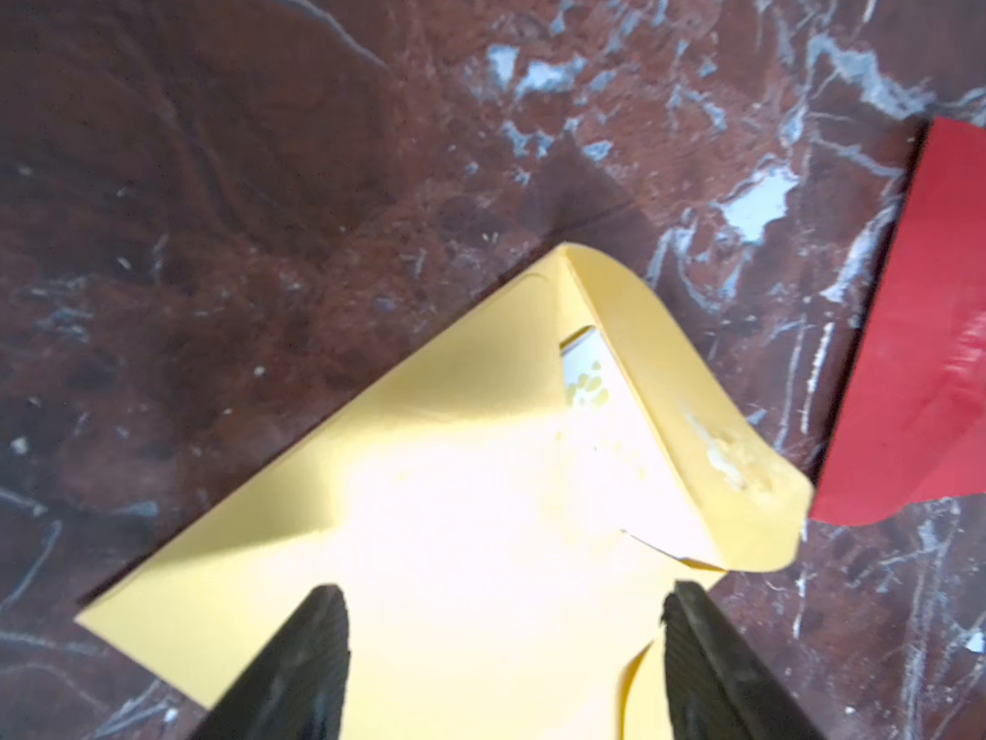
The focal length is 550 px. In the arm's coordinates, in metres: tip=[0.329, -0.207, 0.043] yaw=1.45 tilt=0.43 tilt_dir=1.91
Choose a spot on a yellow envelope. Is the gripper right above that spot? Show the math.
Yellow envelope: pixel (549, 471)
Spot straight below the gripper: (458, 515)
Offset right in the picture ≈ 0.021 m
Offset up in the picture ≈ 0.006 m
Picture right, in the arm's axes = (cos(yaw), sin(yaw)) = (cos(1.45), sin(1.45)) = (0.121, 0.993)
Picture up, in the arm's axes = (-sin(yaw), cos(yaw)) = (-0.993, 0.121)
Move = offset right × picture right + offset up × picture up = 0.021 × (0.121, 0.993) + 0.006 × (-0.993, 0.121) = (-0.003, 0.022) m
Target = tip + move = (0.329, -0.207) + (-0.003, 0.022) = (0.326, -0.185) m
Length of the move = √((-0.003)² + 0.022²) = 0.022 m
Lined up (within 0.02 m)? 0.022 ≥ 0.02, so no
